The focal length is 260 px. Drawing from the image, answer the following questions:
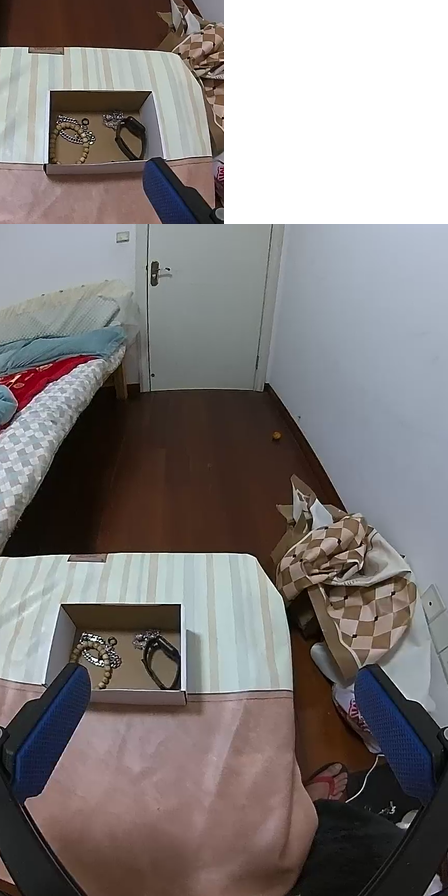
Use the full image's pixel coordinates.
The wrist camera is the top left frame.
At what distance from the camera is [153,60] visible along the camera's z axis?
0.541 meters

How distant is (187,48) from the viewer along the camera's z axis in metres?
0.848

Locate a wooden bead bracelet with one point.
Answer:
[53, 139]

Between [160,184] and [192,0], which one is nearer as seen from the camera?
[160,184]

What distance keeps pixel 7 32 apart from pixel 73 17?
1.062ft

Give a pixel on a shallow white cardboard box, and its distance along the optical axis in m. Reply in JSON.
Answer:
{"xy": [156, 122], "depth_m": 0.404}

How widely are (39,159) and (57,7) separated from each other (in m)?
0.981

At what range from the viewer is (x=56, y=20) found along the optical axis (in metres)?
1.134

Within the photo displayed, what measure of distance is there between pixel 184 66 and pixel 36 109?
1.080 ft

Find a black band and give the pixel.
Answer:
(131, 141)

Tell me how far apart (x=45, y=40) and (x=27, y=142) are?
2.511ft

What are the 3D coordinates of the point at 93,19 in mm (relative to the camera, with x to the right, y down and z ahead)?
(-78, -438, 1180)

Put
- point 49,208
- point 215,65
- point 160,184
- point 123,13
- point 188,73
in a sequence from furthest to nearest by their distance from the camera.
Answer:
point 123,13 → point 215,65 → point 188,73 → point 49,208 → point 160,184

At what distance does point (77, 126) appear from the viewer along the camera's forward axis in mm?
432

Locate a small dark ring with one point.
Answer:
(85, 121)

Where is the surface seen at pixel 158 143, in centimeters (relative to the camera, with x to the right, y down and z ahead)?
(7.3, 4.8, 39.4)

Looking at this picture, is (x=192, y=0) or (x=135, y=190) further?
(x=192, y=0)

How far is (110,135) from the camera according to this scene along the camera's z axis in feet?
1.464

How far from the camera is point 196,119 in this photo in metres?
0.503

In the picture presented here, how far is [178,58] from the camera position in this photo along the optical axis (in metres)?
0.558

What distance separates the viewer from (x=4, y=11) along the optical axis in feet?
3.593
